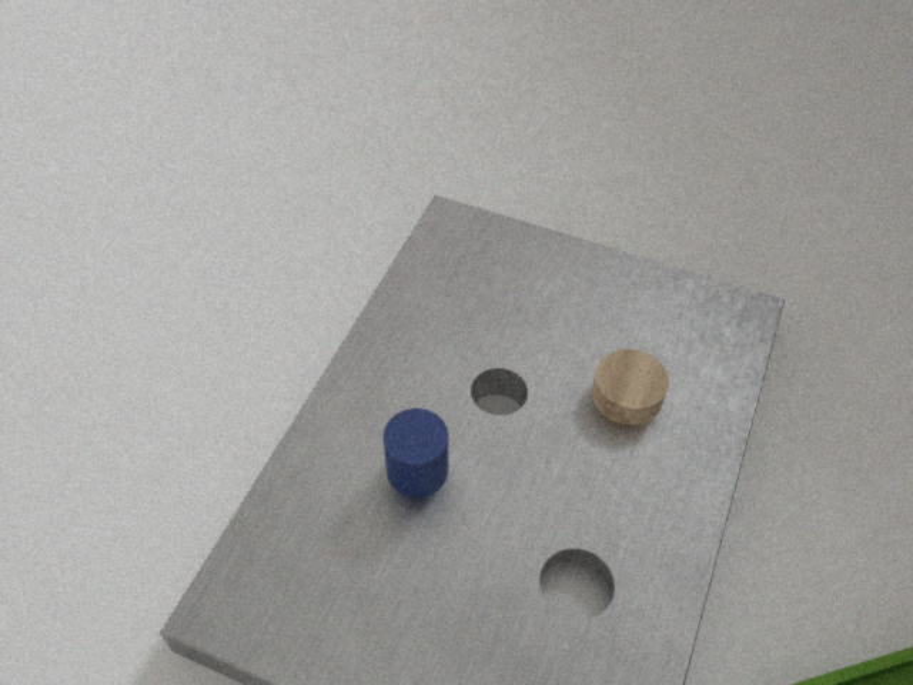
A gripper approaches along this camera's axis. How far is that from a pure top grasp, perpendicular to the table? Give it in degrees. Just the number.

38

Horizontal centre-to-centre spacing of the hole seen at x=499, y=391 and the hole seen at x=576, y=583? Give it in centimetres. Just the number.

7.0

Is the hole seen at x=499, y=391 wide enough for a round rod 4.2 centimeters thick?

No

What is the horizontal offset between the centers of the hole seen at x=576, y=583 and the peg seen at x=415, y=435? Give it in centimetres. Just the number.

6.0

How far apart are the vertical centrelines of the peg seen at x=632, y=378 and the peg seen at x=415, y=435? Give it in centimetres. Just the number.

7.5

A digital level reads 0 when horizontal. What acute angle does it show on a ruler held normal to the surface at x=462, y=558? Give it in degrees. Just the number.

90

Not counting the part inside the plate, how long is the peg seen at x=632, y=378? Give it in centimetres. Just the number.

0.9

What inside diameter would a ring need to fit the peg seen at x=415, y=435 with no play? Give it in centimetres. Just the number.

1.9

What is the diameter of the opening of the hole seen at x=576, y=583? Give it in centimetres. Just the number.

2.2

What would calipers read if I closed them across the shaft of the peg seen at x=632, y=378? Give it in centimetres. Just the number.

2.4

